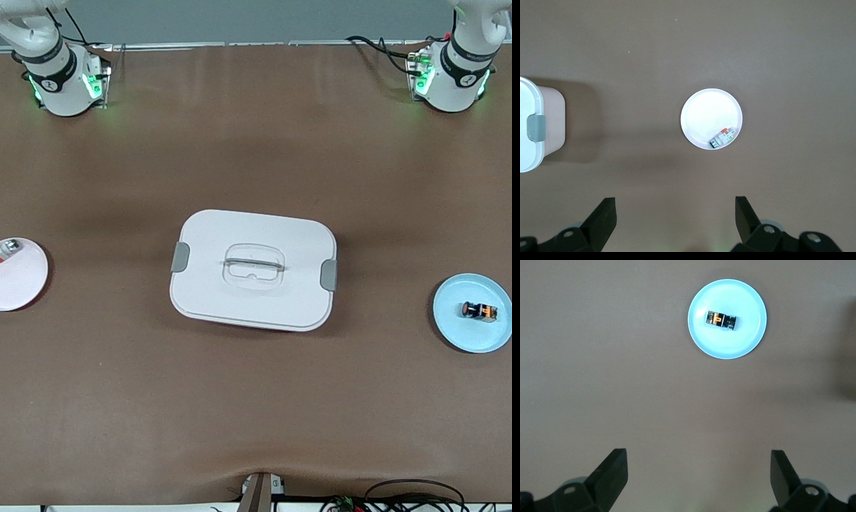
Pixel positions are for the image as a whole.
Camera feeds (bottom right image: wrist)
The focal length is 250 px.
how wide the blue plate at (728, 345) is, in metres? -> Roughly 0.187 m.
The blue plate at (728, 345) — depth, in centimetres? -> Roughly 59.8 cm.
